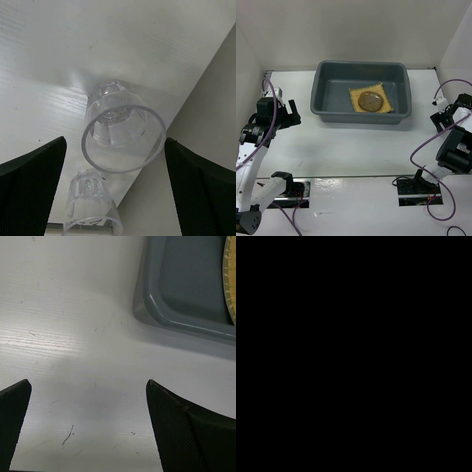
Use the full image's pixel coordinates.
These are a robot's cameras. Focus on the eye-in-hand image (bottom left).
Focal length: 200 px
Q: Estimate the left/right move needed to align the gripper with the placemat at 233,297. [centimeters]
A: Right by 27.8 cm.
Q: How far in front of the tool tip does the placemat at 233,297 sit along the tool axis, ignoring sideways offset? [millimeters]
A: 264 mm.
